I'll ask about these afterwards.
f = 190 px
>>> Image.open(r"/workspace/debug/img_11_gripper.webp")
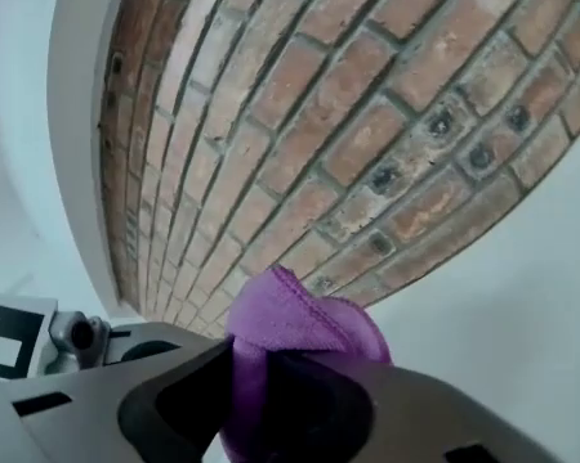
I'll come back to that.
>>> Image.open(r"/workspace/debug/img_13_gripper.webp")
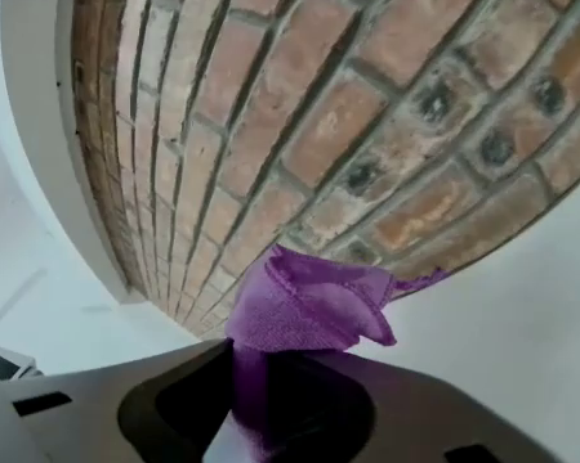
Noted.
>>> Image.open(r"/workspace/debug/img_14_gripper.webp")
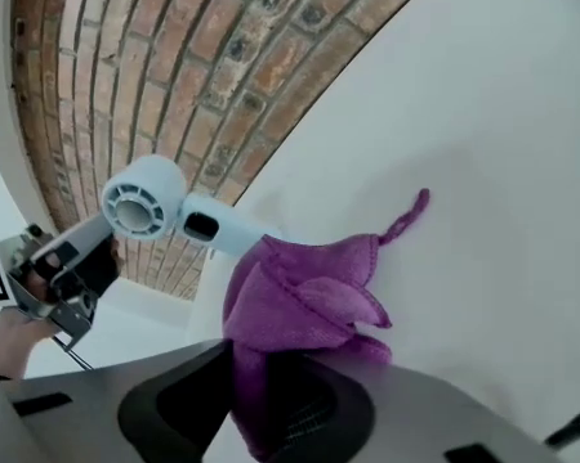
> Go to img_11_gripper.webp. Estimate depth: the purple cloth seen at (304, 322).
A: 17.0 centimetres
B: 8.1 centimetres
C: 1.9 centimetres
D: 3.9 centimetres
B: 8.1 centimetres
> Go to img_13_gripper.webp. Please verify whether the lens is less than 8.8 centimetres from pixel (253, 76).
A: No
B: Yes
A: No
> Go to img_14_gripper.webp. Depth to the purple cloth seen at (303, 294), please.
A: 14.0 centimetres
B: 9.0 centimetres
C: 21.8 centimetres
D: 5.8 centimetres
B: 9.0 centimetres
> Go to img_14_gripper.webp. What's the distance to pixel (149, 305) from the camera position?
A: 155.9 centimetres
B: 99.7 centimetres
B: 99.7 centimetres
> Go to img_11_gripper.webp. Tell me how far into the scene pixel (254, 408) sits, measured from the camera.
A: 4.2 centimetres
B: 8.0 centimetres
B: 8.0 centimetres
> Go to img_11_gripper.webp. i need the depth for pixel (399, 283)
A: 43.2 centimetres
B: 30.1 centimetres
B: 30.1 centimetres
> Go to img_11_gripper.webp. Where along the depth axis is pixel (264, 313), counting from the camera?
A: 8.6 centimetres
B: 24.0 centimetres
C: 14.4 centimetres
A: 8.6 centimetres
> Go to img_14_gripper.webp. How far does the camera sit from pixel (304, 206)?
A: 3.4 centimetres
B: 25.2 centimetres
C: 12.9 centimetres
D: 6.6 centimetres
B: 25.2 centimetres
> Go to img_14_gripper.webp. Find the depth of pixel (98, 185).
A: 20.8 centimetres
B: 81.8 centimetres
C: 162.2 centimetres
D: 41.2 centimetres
D: 41.2 centimetres
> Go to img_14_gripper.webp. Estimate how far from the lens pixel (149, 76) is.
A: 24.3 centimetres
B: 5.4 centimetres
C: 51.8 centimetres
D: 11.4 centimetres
A: 24.3 centimetres
